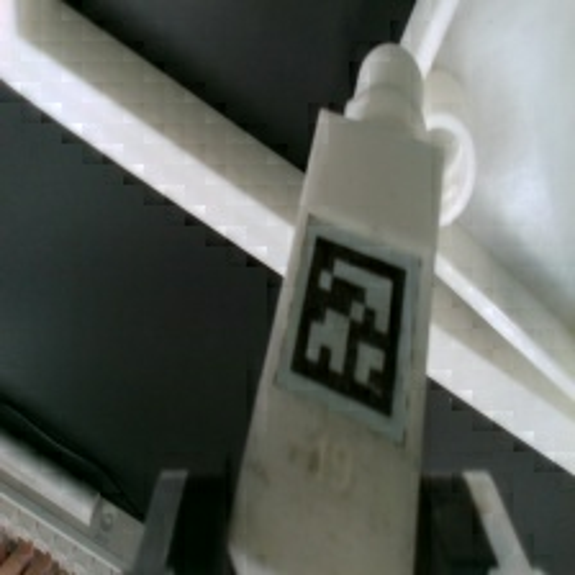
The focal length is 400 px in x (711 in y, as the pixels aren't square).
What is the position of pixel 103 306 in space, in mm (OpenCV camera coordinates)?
(-138, 10, 300)

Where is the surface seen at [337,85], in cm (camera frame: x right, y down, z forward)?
(2.3, -5.6, 20.3)

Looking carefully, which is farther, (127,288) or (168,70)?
(127,288)

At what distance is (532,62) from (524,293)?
7.0 cm

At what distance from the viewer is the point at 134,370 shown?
32.1cm

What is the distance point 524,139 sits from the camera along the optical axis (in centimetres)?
19.2

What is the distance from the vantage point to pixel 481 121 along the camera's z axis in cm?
19.3

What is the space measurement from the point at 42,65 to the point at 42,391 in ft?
0.730

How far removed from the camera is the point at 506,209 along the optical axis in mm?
207

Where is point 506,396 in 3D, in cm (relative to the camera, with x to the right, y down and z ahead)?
(11.4, 3.4, 21.6)

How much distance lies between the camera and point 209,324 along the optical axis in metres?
0.284

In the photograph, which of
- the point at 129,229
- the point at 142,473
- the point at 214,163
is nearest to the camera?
the point at 214,163

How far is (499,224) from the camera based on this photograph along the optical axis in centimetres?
21.0

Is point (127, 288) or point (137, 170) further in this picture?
point (127, 288)

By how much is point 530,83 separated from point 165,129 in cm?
17.1

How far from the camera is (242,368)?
0.965ft

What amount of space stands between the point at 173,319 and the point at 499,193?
0.211m

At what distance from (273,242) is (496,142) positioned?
0.112 m

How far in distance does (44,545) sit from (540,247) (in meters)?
0.440

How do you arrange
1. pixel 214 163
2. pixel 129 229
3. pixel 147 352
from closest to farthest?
pixel 214 163 < pixel 129 229 < pixel 147 352

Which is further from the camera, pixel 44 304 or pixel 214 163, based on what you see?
pixel 44 304

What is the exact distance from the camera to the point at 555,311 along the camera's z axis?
0.221 metres

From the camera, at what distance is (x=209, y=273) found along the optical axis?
0.266 m
